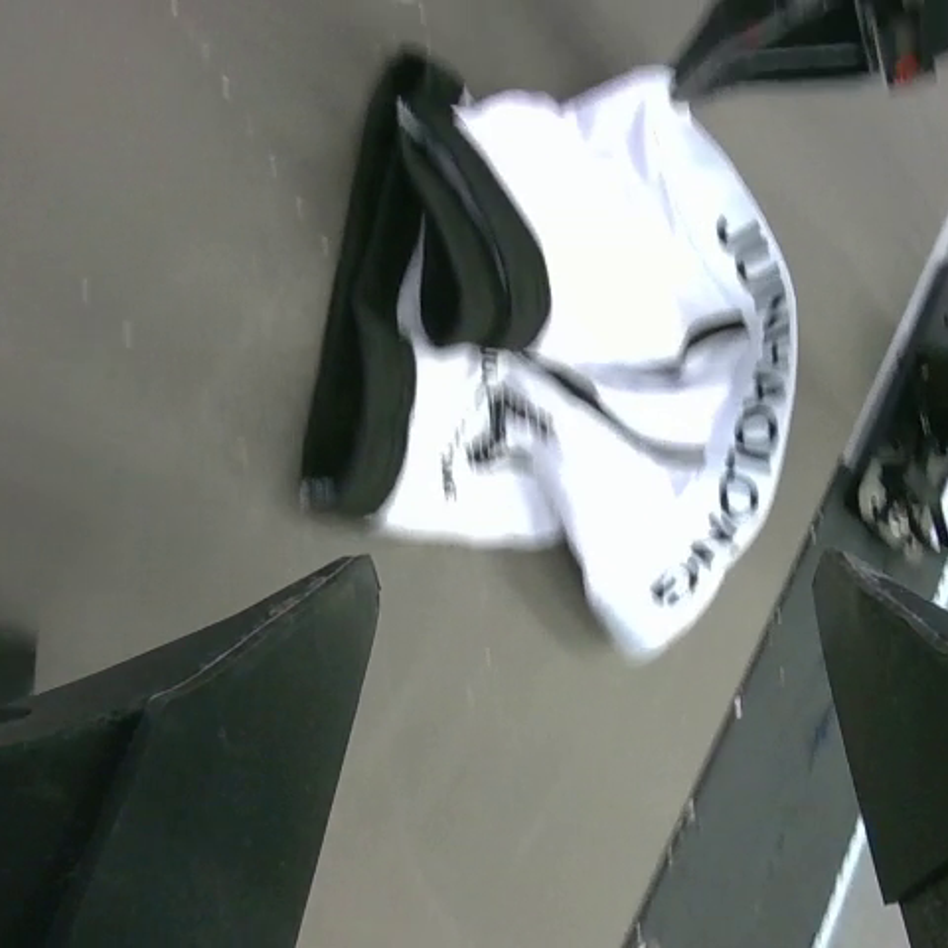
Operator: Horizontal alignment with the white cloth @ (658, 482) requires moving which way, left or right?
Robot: right
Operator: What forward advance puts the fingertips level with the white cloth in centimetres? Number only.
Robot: 12.5
